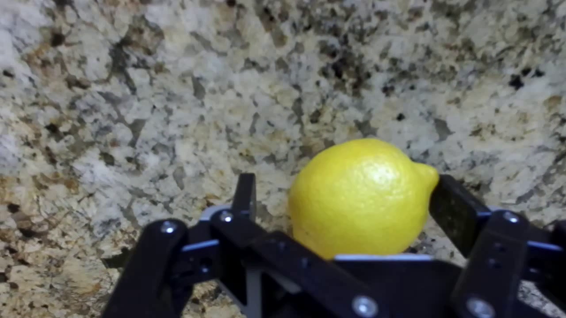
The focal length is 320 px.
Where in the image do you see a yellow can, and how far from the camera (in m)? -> No yellow can in this image
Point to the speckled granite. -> column 176, row 115
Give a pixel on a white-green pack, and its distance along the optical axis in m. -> No white-green pack in this image
